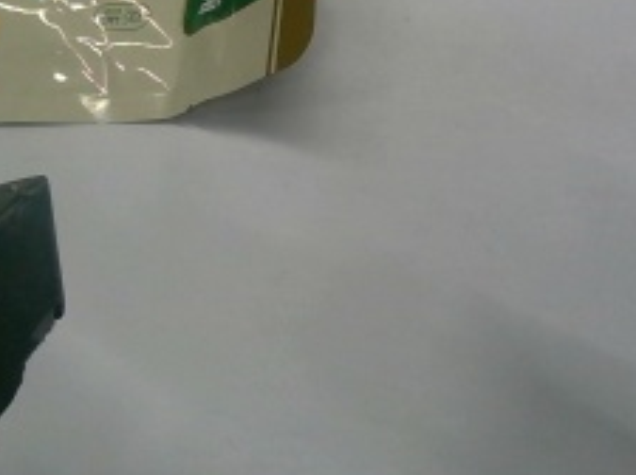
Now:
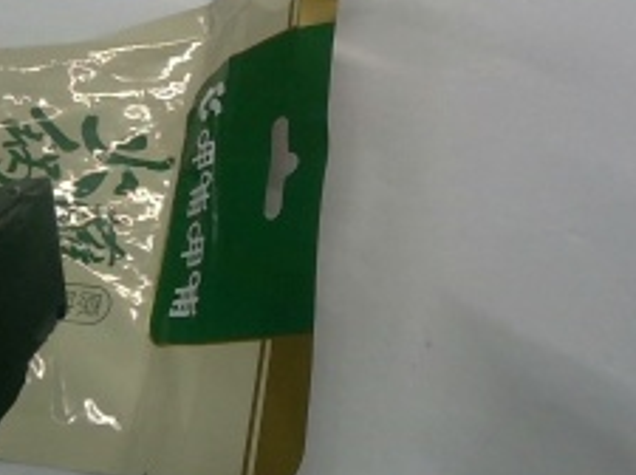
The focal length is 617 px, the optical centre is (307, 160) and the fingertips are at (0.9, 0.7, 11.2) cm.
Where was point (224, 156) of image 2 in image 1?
out of view
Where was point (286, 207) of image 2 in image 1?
out of view
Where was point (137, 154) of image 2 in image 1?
out of view
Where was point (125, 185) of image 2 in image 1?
out of view
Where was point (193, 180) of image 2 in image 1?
out of view
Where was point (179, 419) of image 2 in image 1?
[214, 63]
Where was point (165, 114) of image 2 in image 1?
out of view
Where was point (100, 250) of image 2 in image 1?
out of view
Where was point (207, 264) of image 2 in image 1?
out of view
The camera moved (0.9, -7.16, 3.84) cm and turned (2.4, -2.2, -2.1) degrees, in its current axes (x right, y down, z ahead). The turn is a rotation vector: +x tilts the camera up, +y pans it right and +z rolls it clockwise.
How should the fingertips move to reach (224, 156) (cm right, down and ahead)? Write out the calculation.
In image 1: out of view, so can't triangulate
Depth by eye ≈ 14.8 cm
Right of the camera = (x − centre x) × depth ÷ focal length = (224 − 307) × 14.8 ÷ 617 = -2.0 cm
Down from the camera = (y − centre y) × depth ÷ focal length = (156 − 160) × 14.8 ÷ 617 = -0.1 cm
Offset = (right, down, depth) − fingertips = (-2.0, -0.1, 14.8) − (0.9, 0.7, 11.2) = (-2.9, -0.8, 3.6) cm
Is that point where the fingertips would close? no
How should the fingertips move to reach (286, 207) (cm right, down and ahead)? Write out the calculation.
In image 1: out of view, so can't triangulate
Depth by eye ≈ 12.8 cm
Right of the camera = (x − centre x) × depth ÷ focal length = (286 − 307) × 12.8 ÷ 617 = -0.4 cm
Down from the camera = (y − centre y) × depth ÷ focal length = (207 − 160) × 12.8 ÷ 617 = 1.0 cm
Offset = (right, down, depth) − fingertips = (-0.4, 1.0, 12.8) − (0.9, 0.7, 11.2) = (-1.3, 0.3, 1.6) cm
Is that point where the fingertips would close? maybe
